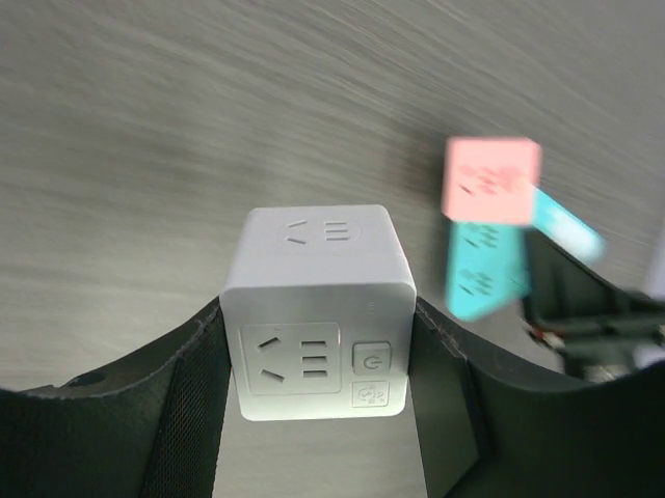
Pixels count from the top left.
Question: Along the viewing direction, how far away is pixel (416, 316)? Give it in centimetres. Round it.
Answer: 12

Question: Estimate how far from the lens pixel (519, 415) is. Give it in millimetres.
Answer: 62

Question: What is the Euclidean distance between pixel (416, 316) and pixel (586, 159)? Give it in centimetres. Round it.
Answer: 47

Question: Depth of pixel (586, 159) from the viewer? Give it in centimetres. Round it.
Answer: 48

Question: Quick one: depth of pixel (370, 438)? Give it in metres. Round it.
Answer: 0.40

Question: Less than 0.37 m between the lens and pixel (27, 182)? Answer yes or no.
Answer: Yes.

